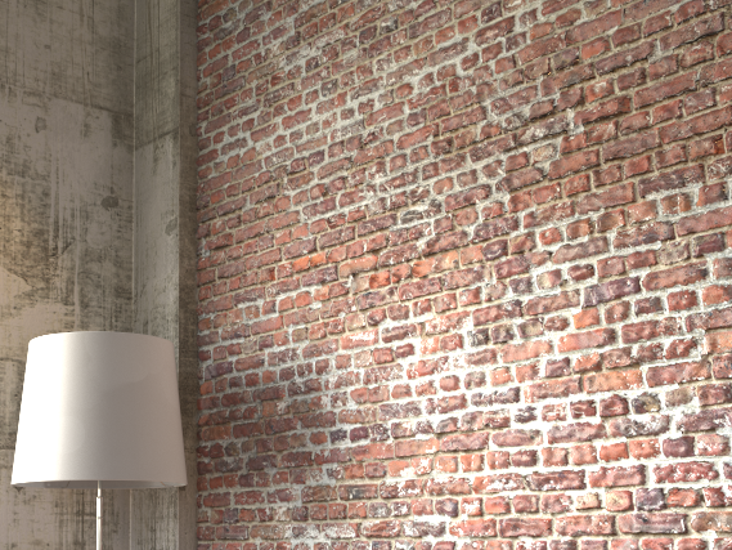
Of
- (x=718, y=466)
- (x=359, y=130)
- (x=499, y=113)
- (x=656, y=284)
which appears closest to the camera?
(x=718, y=466)

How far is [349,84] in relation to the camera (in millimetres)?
4649

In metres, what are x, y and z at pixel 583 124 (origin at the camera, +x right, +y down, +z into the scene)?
(0.69, -0.48, 3.77)

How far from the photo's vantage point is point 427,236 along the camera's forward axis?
421 centimetres

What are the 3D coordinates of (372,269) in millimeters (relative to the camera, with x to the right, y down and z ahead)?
(22, -18, 4379)

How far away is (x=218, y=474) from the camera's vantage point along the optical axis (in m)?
4.91

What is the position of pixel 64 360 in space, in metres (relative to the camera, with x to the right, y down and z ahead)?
(-1.14, 0.32, 4.23)

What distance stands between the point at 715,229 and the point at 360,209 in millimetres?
1498

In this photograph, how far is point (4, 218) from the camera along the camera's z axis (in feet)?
16.3

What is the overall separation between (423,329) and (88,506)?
6.17 feet

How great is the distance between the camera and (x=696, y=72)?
3531mm

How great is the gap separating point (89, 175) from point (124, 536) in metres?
1.70

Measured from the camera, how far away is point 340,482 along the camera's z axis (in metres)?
4.35

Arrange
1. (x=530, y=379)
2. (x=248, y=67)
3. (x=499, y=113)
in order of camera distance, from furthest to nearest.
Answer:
(x=248, y=67), (x=499, y=113), (x=530, y=379)

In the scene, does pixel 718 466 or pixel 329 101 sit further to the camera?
pixel 329 101

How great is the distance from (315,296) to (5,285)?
4.67ft

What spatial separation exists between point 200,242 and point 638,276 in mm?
2315

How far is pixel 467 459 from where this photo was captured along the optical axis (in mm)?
3921

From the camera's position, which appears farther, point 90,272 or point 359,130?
point 90,272

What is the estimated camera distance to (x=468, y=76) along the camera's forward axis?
165 inches

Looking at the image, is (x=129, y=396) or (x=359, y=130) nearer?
(x=129, y=396)

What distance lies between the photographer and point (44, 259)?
508 cm

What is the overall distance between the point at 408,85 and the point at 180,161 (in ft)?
4.42
